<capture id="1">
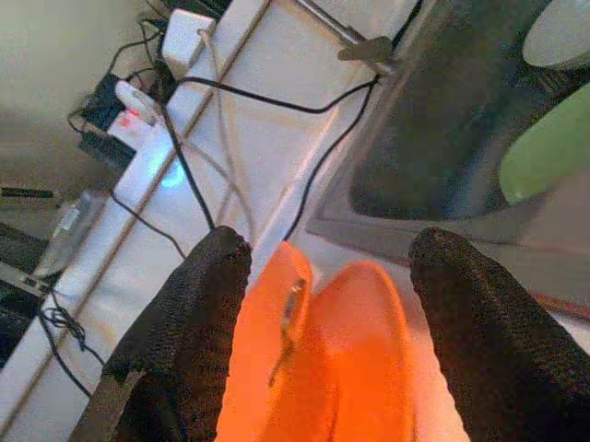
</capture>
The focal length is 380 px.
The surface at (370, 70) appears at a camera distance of 22 in.
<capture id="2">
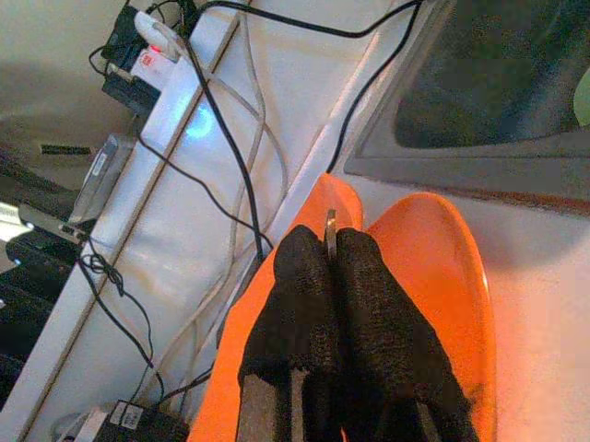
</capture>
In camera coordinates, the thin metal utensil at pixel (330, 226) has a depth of 4 in.
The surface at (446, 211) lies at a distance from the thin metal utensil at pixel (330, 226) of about 4 in.
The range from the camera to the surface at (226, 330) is 12 in.
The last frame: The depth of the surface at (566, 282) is 5 in.
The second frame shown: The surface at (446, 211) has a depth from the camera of 7 in.
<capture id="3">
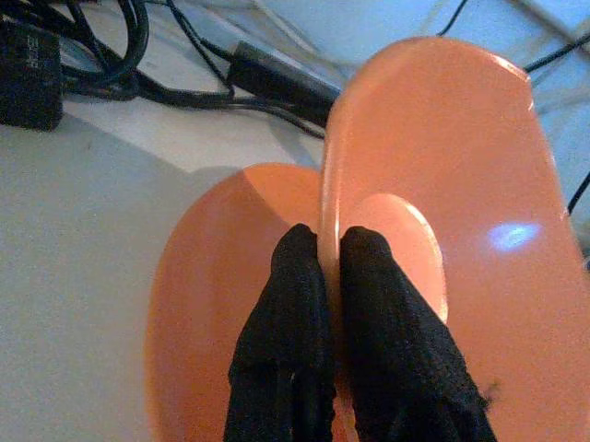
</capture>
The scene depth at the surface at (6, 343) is 5 in.
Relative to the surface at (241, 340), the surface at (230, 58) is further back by 13 in.
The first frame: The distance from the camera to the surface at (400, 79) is 20 in.
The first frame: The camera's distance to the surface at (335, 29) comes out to 21 in.
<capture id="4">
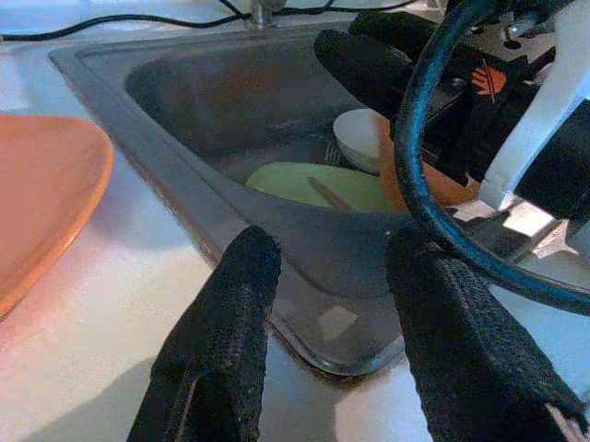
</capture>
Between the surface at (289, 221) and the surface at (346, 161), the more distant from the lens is the surface at (346, 161).
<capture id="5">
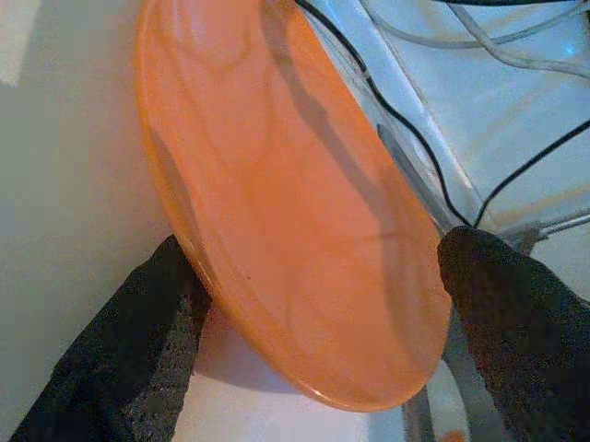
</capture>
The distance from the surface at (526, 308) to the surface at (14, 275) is 4 in.
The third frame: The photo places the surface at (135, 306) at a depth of 6 in.
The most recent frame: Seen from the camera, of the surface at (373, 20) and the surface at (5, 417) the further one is the surface at (373, 20).
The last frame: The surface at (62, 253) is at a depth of 3 in.
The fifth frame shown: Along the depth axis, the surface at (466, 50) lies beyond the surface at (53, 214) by 12 in.
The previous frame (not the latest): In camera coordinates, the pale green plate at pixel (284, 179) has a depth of 20 in.
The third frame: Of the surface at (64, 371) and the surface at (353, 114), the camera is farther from the surface at (64, 371).
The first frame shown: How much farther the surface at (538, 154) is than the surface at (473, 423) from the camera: 14 in.
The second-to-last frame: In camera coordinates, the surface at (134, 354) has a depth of 5 in.
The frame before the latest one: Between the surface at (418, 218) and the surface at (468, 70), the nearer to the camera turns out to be the surface at (418, 218).
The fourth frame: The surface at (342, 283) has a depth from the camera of 6 in.
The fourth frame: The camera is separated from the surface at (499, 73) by 5 in.
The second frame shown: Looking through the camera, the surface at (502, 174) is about 7 in away.
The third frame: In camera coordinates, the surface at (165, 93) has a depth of 11 in.
